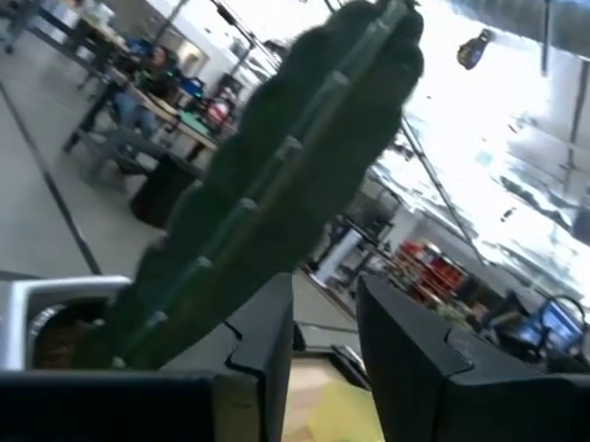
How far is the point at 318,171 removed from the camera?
0.169m

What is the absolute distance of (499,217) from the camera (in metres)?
4.128

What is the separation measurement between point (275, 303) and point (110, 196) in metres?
3.293

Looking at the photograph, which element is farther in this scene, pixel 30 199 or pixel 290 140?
pixel 30 199

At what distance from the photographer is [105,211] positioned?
2.807 meters

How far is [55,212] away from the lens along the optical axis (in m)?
2.334

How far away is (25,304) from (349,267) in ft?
13.064

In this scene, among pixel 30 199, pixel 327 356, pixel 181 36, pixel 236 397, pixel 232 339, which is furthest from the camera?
pixel 181 36

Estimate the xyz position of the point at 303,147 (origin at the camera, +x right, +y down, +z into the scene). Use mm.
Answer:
(4, -30, 163)

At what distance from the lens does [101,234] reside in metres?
2.487

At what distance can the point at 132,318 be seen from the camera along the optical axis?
17.4 centimetres

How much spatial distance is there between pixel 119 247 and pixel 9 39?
107.29 inches

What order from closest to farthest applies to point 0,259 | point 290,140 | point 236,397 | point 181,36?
1. point 236,397
2. point 290,140
3. point 0,259
4. point 181,36

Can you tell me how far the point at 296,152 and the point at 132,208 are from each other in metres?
3.181

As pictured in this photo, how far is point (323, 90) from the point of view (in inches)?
6.42

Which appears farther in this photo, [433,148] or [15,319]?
[433,148]

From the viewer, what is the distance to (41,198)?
2.341 meters

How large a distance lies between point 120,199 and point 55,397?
3.370 meters

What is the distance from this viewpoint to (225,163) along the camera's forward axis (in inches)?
6.77

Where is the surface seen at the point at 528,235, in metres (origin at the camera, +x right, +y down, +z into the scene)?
(2.368, 0.151, 4.069)

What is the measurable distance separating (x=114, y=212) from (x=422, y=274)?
2.970 m

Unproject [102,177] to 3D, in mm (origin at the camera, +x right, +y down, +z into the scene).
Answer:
(-1554, -354, 3259)

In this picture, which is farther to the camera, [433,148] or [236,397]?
[433,148]
